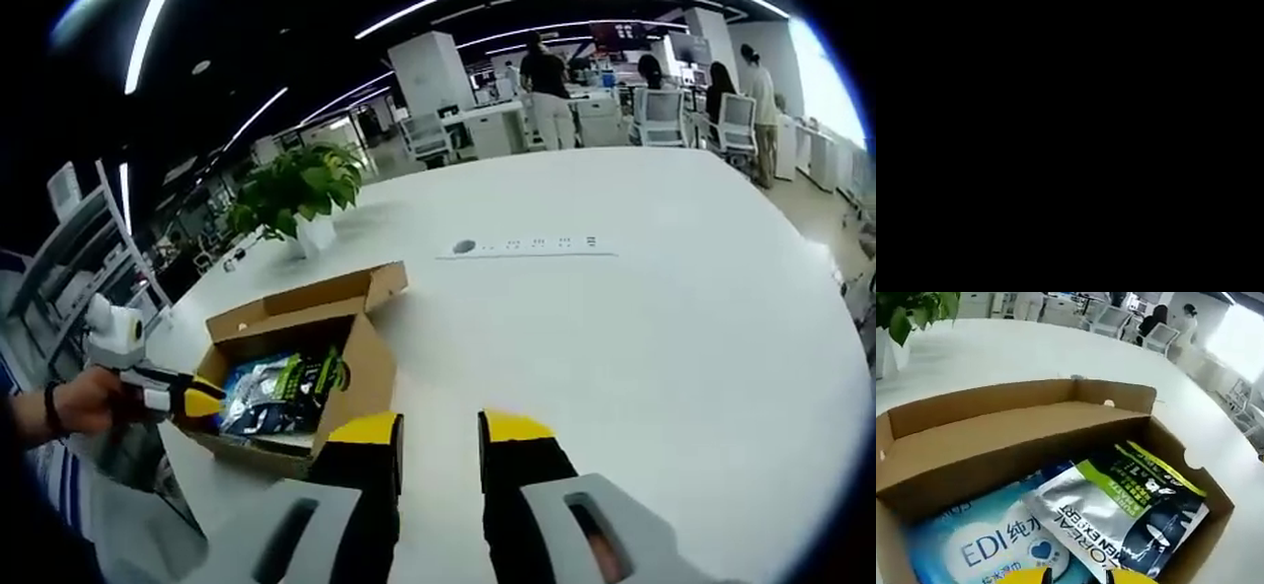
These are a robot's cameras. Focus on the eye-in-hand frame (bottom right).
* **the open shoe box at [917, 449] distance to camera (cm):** 16.2
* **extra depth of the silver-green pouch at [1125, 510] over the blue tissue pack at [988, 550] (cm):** 2.9
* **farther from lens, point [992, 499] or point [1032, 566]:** point [992, 499]
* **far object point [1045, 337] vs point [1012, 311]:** point [1012, 311]
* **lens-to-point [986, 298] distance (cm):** 225.7
